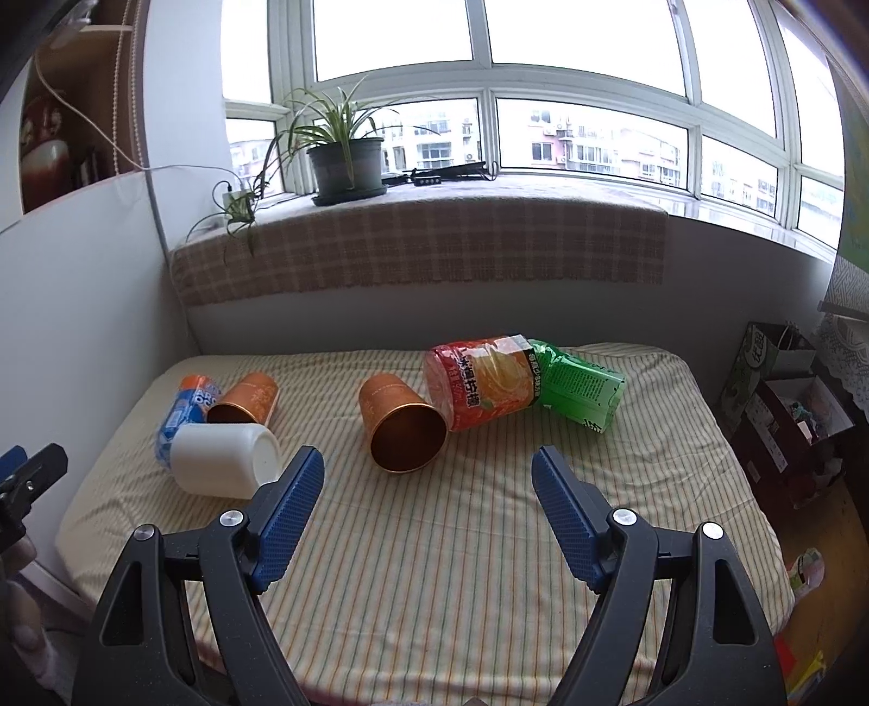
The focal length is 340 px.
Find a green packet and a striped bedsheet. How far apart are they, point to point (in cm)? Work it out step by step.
Green packet: at (579, 389), depth ≈ 28.5 cm
Striped bedsheet: at (435, 571), depth ≈ 21.1 cm
Gap across the image ≈ 18.5 cm
Depth gap = 28.5 − 21.1 = 7.4 cm
Distance = √(gap across the image² + depth gap²) = √(18.5² + 7.4²) = 19.9 cm
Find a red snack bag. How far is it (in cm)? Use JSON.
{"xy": [481, 380], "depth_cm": 28.5}
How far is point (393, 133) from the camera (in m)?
1.00
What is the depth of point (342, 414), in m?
0.36
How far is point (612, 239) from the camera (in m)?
0.43
